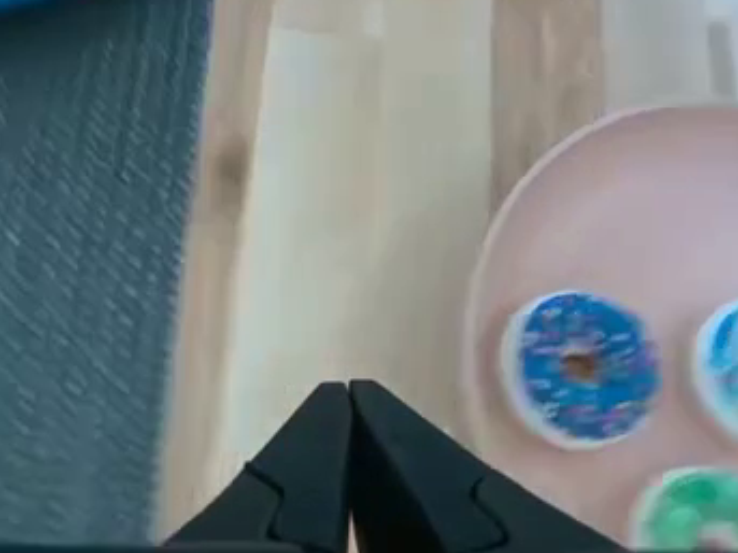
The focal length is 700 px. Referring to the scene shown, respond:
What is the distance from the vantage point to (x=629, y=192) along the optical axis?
0.852 ft

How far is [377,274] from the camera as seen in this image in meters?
0.243

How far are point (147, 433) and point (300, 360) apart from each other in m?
0.054

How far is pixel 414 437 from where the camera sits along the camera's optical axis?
0.084 m

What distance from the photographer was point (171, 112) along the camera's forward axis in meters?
0.250

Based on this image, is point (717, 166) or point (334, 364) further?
point (717, 166)

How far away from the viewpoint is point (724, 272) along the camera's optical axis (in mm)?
260

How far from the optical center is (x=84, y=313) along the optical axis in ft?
0.725

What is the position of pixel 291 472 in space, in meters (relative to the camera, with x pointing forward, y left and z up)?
(0.073, 0.008, -0.021)

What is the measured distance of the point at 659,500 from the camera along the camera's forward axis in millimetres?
213

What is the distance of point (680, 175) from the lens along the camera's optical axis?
26.4cm

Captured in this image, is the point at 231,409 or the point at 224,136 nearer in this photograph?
the point at 231,409

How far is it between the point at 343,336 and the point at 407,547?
16.3cm

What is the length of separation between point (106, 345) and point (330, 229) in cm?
8.6

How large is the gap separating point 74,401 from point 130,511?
3.9cm

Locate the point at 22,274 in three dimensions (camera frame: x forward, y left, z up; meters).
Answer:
(0.221, 0.116, 0.001)

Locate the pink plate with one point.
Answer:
(543, 222)
